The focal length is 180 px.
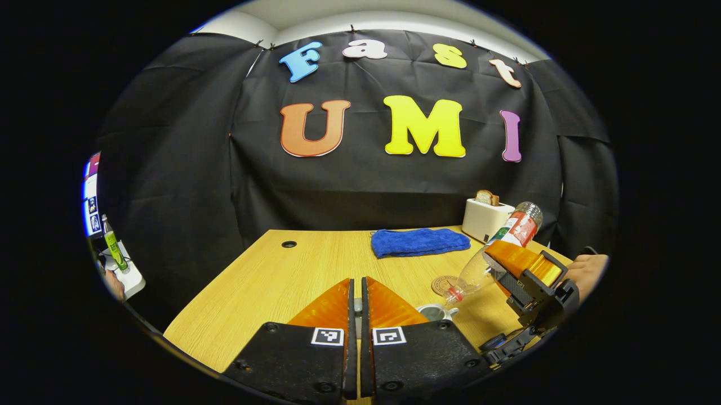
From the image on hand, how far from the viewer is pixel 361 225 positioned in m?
0.698

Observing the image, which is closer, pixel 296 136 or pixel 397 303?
pixel 397 303

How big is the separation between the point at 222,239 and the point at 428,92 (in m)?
1.141

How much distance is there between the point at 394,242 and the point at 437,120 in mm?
565

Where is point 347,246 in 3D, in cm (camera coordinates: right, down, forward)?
(-3.9, 15.1, 55.4)

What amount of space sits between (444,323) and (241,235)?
855 millimetres

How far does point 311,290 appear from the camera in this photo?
0.326 metres

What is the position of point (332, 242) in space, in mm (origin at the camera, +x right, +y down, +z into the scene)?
(-92, 145, 576)

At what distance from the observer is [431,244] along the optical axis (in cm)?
49.4

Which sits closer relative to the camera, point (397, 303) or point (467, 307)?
point (397, 303)

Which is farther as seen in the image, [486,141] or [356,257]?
[486,141]

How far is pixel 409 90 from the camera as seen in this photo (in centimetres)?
59.2

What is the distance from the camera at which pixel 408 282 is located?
36.2 cm

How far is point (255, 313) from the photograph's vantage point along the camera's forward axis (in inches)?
8.85

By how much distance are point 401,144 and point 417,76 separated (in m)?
0.413

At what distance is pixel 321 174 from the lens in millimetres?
657

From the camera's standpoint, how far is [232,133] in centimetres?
58.0

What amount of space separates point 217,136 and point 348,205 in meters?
0.661

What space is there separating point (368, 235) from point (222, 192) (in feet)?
2.080

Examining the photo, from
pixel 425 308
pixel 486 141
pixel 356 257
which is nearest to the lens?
pixel 425 308

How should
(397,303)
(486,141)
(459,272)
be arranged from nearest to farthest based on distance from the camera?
(397,303)
(459,272)
(486,141)

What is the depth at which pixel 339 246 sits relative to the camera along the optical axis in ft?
1.815

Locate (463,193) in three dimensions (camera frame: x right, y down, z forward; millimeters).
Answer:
(427, -52, 640)
